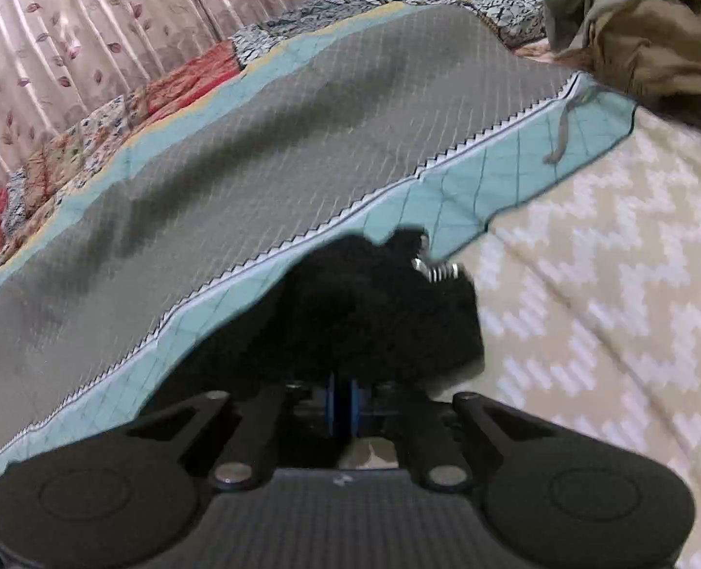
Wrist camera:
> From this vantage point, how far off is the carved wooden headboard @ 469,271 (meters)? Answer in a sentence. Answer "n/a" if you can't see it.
n/a
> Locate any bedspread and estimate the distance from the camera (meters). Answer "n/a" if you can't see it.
212,175, 0.309m
